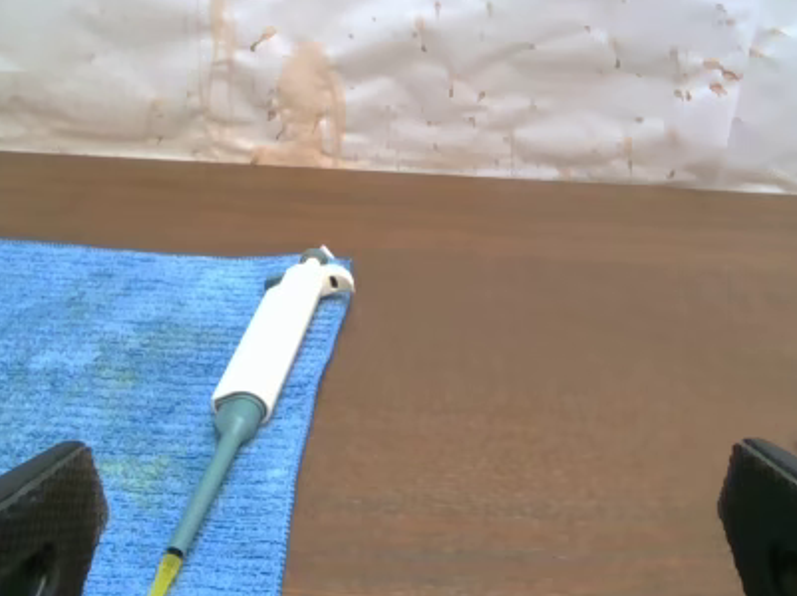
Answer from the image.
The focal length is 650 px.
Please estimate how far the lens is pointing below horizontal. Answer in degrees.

35°.

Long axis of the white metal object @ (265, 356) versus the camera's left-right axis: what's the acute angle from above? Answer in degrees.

74°.

